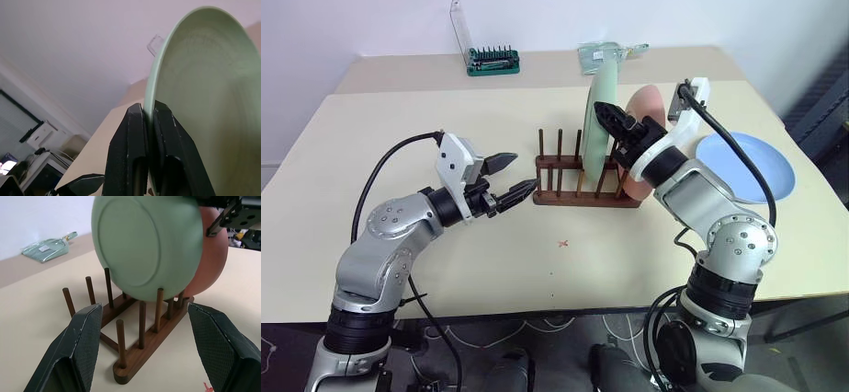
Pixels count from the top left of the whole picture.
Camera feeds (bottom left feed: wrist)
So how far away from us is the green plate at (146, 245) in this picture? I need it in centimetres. It's about 20.2 cm away.
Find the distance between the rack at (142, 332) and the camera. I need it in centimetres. I'd say 21.4 cm.
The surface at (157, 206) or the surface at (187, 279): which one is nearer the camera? Closer: the surface at (157, 206)
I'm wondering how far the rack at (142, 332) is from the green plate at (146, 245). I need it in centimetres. I'd say 11.2 cm.
